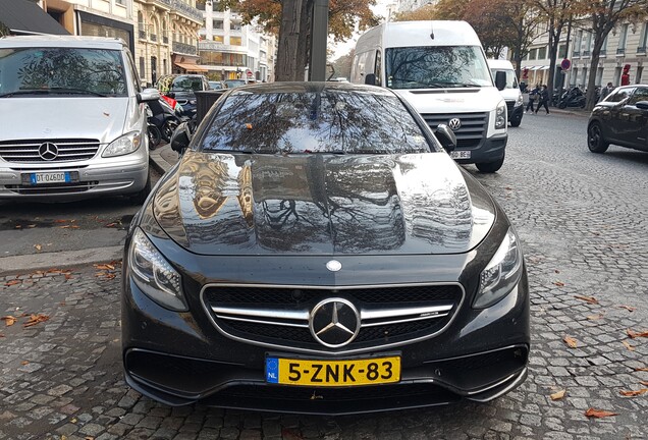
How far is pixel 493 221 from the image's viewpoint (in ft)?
9.59

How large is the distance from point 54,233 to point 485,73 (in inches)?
290

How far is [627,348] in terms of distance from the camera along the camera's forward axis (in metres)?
3.63

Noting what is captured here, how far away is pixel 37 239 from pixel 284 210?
3.80m

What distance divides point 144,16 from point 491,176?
4431cm

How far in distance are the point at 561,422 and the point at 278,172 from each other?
6.30ft

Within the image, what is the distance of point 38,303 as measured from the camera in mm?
4211

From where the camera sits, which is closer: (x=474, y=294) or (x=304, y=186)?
(x=474, y=294)

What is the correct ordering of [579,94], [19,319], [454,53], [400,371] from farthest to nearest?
[579,94] > [454,53] > [19,319] > [400,371]

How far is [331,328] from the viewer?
7.82 ft

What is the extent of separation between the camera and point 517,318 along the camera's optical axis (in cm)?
262

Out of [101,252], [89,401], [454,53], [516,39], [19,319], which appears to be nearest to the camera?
[89,401]

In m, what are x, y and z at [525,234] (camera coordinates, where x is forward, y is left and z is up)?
(6.20, -2.08, -0.15)

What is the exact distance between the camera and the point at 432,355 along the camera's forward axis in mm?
2439

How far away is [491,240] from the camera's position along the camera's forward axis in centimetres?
274

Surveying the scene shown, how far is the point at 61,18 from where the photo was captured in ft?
104

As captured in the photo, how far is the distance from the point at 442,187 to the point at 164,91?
20555 mm

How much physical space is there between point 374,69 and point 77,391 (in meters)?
9.08

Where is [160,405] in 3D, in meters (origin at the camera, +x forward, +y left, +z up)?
(2.88, 0.79, -0.90)

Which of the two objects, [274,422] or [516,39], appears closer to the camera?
[274,422]

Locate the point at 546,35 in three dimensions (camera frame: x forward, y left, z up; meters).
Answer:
(65.50, -24.38, 20.25)

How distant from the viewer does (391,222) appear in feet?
9.02
